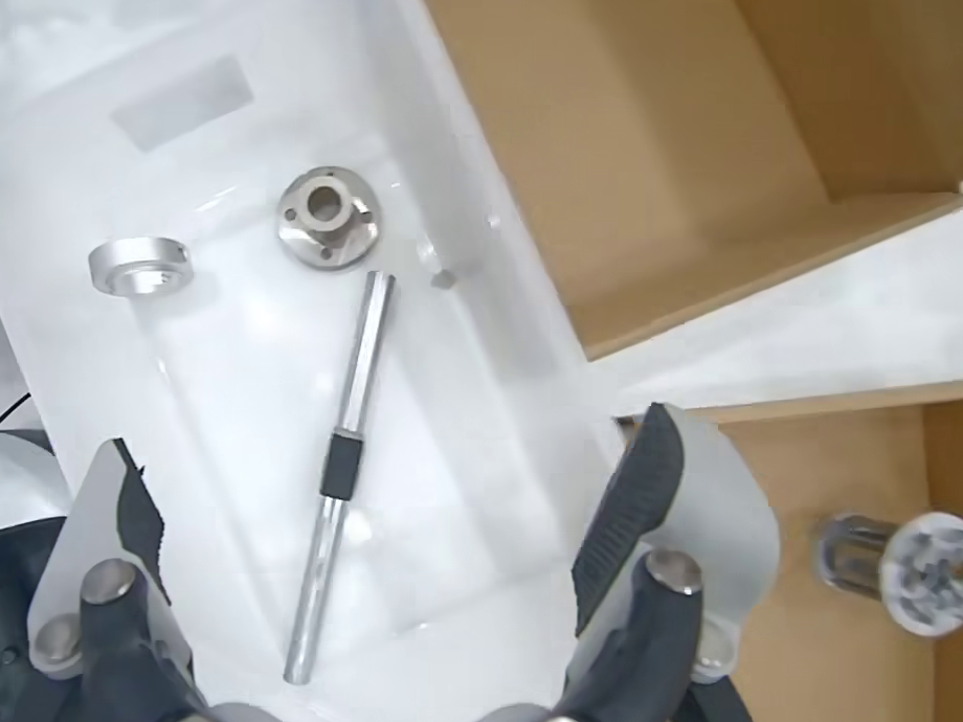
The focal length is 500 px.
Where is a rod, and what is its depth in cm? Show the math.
Position in the image: (342, 466)
Edge pixels: (299, 684), (379, 272)
Size in the image = sqrt((379 - 299)**2 + (684 - 272)**2) = 420 px
Physical size ~ 22.1 cm
Distance = focal length * physical size / size in the image = 500 * 22.1 / 420 = 26.3 cm
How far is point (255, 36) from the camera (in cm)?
20.0
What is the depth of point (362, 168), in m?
0.28
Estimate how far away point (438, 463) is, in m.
0.27
